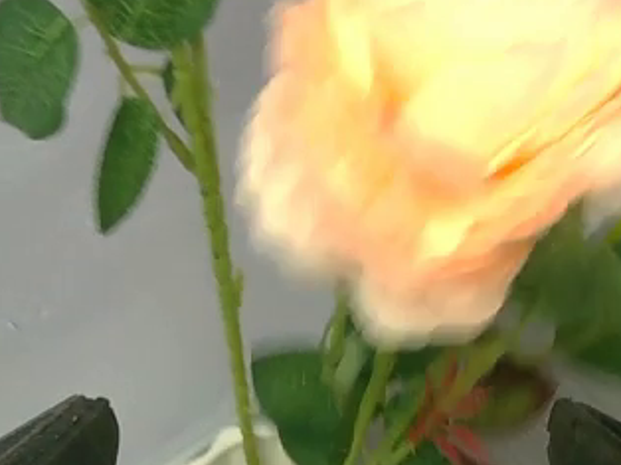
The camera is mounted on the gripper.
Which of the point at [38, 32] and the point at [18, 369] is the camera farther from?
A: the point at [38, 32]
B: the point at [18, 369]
B
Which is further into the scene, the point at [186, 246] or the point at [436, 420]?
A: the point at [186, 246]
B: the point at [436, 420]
A
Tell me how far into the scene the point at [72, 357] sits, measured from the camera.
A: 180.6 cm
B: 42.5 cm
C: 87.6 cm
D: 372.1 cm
B
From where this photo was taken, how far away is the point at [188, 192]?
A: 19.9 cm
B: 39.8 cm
B
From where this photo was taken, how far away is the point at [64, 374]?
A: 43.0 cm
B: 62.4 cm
A
